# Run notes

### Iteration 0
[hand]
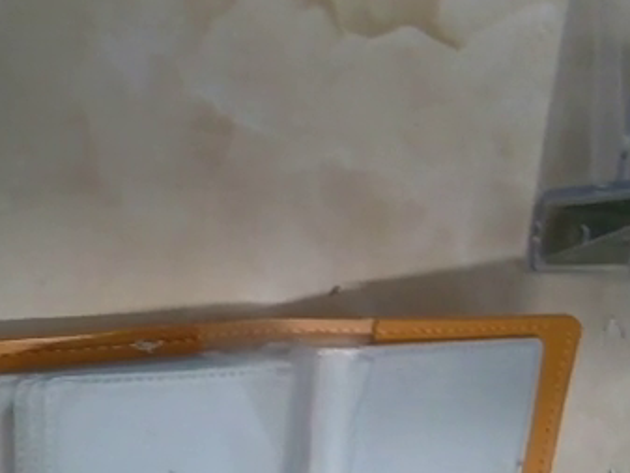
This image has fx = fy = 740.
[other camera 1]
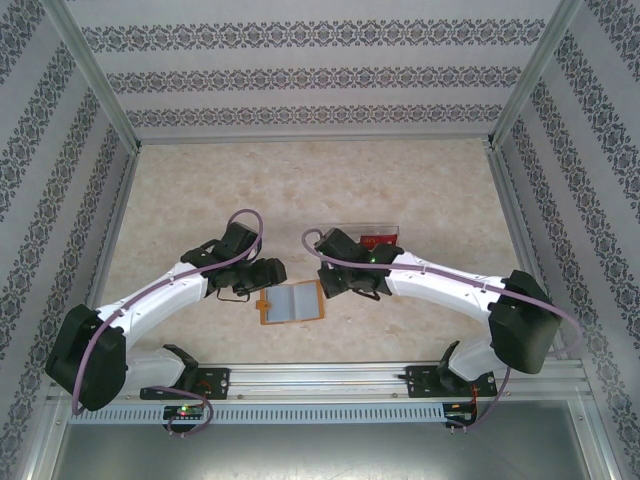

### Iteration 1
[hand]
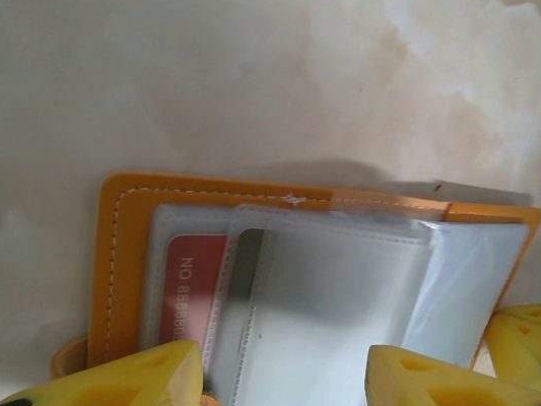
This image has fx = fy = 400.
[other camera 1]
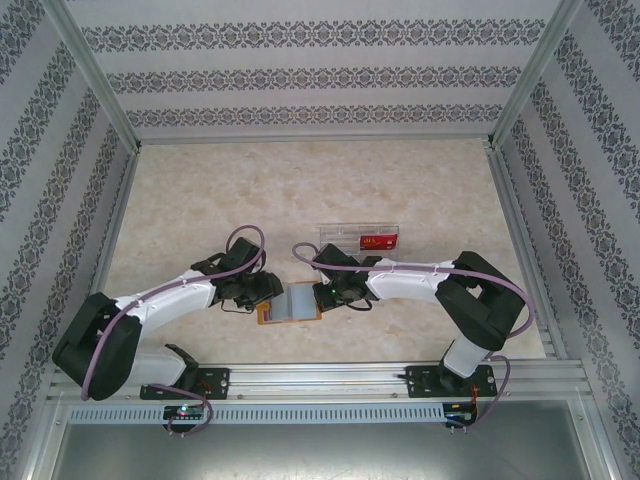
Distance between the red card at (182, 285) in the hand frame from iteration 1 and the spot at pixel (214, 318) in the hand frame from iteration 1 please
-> 1.2 cm
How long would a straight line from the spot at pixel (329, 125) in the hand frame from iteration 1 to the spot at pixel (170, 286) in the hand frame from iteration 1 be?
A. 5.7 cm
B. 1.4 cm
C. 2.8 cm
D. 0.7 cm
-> A
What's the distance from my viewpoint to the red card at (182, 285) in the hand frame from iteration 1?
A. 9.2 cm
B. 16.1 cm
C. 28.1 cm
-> A
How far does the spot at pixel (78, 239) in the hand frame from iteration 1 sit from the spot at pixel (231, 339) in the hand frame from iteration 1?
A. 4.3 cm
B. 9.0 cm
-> A
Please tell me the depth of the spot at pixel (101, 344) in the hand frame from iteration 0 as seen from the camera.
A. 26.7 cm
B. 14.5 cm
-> B
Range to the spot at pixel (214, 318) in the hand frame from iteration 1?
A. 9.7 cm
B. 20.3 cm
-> A
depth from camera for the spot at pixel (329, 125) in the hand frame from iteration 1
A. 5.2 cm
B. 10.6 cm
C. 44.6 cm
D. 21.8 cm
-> B
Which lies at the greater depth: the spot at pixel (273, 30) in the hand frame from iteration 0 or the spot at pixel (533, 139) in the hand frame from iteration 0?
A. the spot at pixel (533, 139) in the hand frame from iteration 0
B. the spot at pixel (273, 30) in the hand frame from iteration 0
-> A
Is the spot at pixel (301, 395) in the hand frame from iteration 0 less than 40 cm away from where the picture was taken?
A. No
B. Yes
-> B
